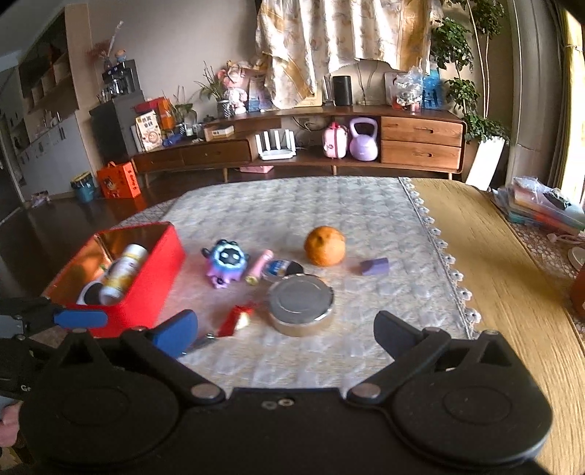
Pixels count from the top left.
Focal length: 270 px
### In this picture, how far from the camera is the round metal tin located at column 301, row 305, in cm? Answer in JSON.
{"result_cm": 28}

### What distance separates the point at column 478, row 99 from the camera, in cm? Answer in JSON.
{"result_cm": 117}

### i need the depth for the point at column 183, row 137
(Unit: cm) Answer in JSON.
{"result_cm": 194}

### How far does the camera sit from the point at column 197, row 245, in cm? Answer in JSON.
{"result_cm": 44}

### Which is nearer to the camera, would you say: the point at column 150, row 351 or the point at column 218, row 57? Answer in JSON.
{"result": "point at column 150, row 351"}

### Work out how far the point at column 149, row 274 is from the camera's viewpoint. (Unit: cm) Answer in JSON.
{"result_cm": 31}

